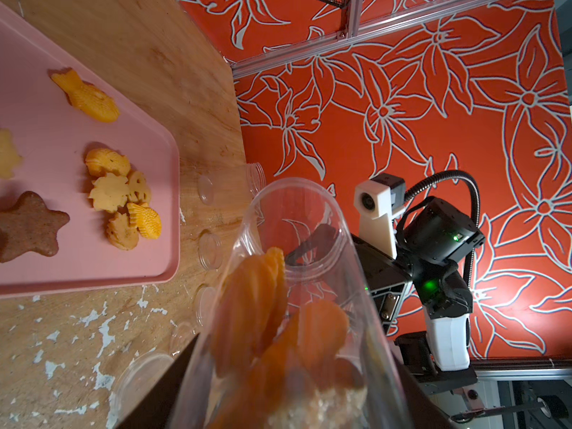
how far behind the spot at (99, 360), depth-wise, is the spot at (318, 98)?
roughly 554 mm

Give me the range from the camera to the spot at (493, 80).
roughly 693 mm

Which sits closer to the camera, the spot at (261, 155) or the spot at (168, 231), in this frame?
the spot at (168, 231)

What is the depth value of the spot at (549, 53)?
roughly 661 mm

Find out if the spot at (102, 91) is farther than 450 mm from the camera
(Y/N)
N

